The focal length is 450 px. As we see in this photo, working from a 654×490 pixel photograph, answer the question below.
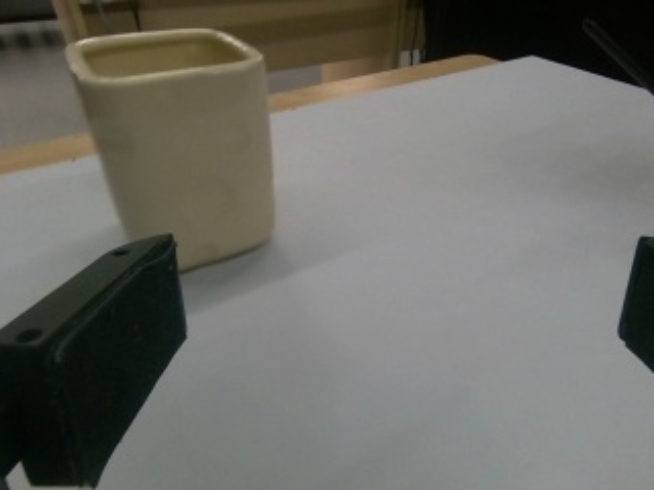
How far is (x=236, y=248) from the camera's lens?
256 millimetres

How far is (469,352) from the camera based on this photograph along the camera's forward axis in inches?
8.36

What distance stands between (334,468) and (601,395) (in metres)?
0.125

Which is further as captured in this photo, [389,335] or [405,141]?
[405,141]

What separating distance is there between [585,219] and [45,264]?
1.136 feet

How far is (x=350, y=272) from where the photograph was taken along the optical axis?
0.258m

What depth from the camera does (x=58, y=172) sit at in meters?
0.353

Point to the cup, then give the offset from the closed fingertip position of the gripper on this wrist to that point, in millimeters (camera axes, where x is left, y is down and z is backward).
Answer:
(178, 143), offset (84, -48, -94)

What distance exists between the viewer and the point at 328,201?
1.046 ft

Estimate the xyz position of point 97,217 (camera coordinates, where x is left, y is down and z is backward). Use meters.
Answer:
(0.152, -0.018, -0.304)

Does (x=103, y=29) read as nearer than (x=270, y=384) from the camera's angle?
No

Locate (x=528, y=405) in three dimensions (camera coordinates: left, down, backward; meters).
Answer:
(-0.089, 0.071, -0.189)

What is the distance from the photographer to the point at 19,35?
3398 mm

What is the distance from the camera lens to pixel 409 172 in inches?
13.82

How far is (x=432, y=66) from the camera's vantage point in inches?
24.94

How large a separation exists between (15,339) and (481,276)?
0.235 m

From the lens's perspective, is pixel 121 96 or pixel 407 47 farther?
pixel 407 47

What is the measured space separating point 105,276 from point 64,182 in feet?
1.020
